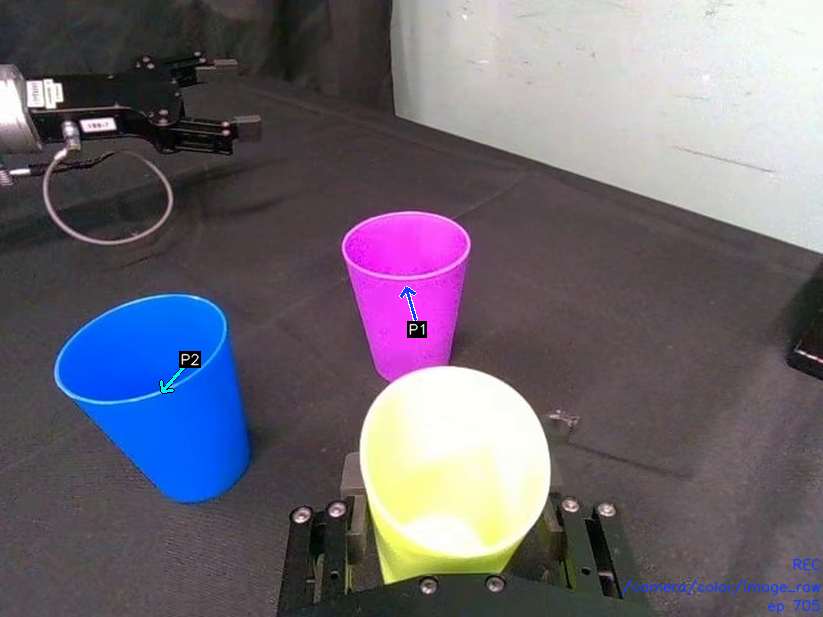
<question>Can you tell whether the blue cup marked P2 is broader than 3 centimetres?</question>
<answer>yes</answer>
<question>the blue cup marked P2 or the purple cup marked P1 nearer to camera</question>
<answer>the blue cup</answer>
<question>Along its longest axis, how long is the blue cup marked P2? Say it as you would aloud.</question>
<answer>nine centimetres</answer>
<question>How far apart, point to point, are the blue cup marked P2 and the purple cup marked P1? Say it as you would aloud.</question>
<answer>eleven centimetres</answer>
